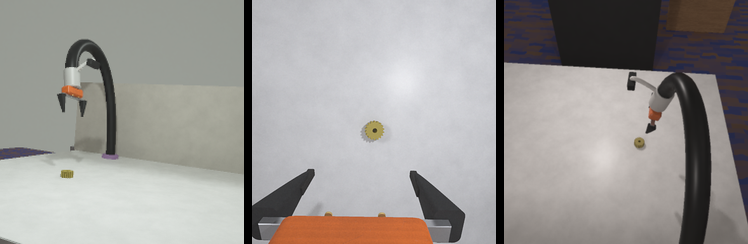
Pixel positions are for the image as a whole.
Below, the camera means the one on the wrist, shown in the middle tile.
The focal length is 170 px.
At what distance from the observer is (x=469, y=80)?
423mm

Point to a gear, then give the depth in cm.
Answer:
(376, 132), 37.8 cm

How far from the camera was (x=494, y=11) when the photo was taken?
1.380 feet

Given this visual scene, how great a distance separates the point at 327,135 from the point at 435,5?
407 millimetres

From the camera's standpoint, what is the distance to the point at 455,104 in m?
0.42

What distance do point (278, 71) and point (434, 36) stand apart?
1.230 ft

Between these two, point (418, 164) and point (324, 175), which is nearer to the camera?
point (324, 175)

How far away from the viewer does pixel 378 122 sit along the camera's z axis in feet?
1.24

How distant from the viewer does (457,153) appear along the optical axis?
16.92 inches

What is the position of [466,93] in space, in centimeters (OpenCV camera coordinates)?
(23.7, -7.3, 42.4)

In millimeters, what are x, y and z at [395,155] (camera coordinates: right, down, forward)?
(53, 84, 410)

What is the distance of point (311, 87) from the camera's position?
37.6 centimetres

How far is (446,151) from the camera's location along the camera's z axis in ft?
1.40

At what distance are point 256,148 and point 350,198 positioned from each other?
0.24 metres

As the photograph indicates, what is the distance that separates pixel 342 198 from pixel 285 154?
16.8 centimetres

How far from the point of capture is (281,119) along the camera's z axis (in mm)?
372

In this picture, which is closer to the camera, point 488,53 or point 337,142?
point 337,142

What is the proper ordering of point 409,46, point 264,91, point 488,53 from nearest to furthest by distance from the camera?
point 264,91
point 409,46
point 488,53
